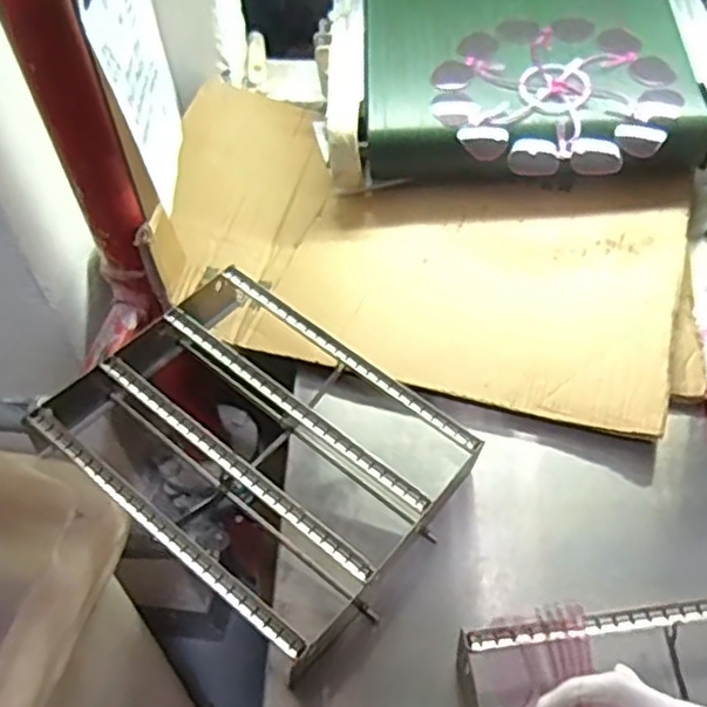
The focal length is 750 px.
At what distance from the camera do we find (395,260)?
0.864 metres

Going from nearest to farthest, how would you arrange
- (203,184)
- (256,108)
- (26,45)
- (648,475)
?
(26,45) < (648,475) < (203,184) < (256,108)

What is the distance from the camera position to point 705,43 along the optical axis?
95.2 centimetres

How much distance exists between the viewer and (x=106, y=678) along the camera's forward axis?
72.3 cm

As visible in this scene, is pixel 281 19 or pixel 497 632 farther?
pixel 281 19

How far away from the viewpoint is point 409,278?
0.845 m

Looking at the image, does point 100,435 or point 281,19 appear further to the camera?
point 281,19

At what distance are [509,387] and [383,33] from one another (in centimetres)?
52.0

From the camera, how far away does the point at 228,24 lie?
1040 millimetres

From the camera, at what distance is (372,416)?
0.735 meters

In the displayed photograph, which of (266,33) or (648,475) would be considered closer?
(648,475)

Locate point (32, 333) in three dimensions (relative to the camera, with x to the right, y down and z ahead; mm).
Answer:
(-345, -21, 813)

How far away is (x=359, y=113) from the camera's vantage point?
0.904 meters

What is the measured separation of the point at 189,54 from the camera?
105.8 cm

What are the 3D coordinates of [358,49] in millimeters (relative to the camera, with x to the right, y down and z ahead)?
(6, -391, 967)

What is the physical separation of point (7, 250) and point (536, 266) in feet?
1.801

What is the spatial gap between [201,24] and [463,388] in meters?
0.633

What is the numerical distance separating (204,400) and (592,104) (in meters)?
0.618

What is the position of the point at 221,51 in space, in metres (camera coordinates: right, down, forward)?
(-0.184, -0.420, 1.047)

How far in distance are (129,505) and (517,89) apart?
66.0 cm

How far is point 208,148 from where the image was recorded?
95.1cm

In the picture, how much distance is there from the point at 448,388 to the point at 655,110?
45.6 cm

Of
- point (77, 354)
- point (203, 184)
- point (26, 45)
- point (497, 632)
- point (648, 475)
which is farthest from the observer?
point (203, 184)
